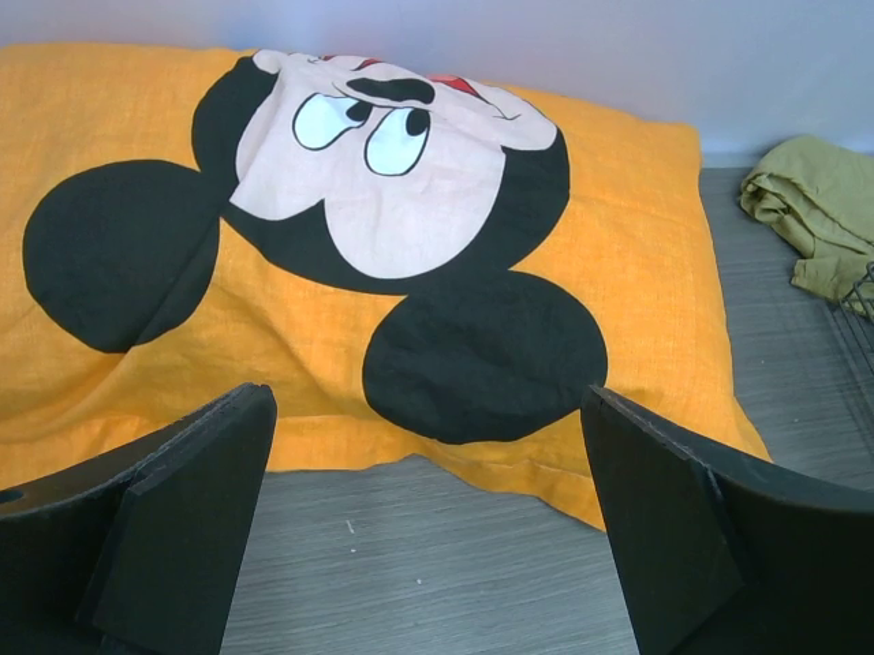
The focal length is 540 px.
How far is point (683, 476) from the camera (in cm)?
9.0
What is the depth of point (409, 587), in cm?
40.4
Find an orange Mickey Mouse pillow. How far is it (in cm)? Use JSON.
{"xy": [432, 255], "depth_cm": 35.3}
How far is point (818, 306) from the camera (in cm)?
59.5
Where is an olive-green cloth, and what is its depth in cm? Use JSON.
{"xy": [809, 190], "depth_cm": 61.9}
